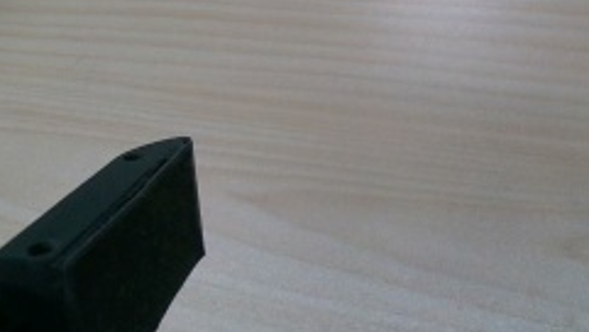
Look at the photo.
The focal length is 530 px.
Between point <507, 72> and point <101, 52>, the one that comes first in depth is point <507, 72>.
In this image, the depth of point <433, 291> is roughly 5.7 inches.
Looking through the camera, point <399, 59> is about 7.5 inches away.
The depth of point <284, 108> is 7.5 inches.
